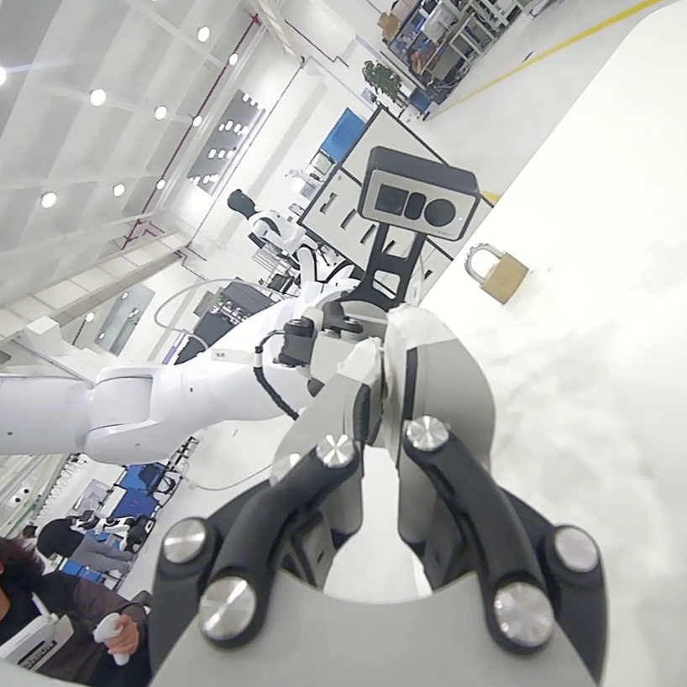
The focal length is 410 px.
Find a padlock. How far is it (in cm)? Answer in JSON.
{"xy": [507, 275], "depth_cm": 40.4}
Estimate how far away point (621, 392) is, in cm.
24.1
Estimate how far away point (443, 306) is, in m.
0.535
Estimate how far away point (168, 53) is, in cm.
448.7
